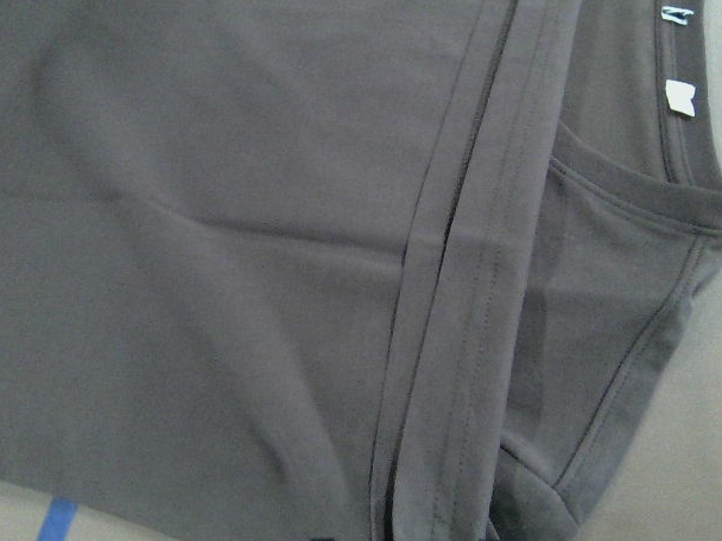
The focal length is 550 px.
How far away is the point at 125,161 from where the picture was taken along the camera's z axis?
0.249 metres

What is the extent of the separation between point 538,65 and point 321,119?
0.357 feet

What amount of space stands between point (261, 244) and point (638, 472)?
167 mm

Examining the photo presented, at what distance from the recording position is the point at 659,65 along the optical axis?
0.866 feet

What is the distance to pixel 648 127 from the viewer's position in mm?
249

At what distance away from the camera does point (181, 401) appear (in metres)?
0.205

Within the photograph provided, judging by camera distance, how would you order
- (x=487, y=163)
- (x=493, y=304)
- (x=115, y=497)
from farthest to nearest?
(x=487, y=163), (x=493, y=304), (x=115, y=497)

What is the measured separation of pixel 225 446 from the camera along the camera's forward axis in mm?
191

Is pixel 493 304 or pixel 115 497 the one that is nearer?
pixel 115 497

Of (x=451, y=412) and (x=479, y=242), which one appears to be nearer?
(x=451, y=412)

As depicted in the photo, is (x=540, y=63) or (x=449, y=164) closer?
(x=449, y=164)

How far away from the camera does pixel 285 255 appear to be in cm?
23.0

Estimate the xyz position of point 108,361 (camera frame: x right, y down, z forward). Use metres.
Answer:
(-0.098, 0.035, 0.214)

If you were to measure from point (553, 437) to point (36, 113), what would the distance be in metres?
0.271

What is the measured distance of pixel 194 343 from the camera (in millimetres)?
215

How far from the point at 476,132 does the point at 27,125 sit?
0.695 feet

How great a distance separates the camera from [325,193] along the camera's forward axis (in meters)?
0.242

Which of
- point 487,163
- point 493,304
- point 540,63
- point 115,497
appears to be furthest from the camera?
point 540,63

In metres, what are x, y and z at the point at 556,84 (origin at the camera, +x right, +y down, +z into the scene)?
(0.093, -0.088, 0.262)

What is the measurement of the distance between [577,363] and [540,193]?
0.246 ft

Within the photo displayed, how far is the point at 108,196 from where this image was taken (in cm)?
24.2

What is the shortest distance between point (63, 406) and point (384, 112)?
184mm

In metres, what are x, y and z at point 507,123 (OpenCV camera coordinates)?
(0.068, -0.068, 0.254)
